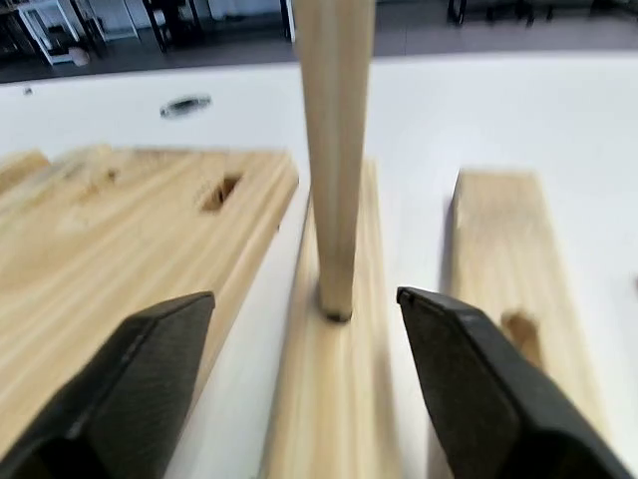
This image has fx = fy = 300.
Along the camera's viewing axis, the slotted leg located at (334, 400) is 9.3 cm out.
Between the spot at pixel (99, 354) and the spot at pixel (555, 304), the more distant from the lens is the spot at pixel (555, 304).
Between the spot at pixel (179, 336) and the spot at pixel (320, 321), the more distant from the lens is the spot at pixel (320, 321).
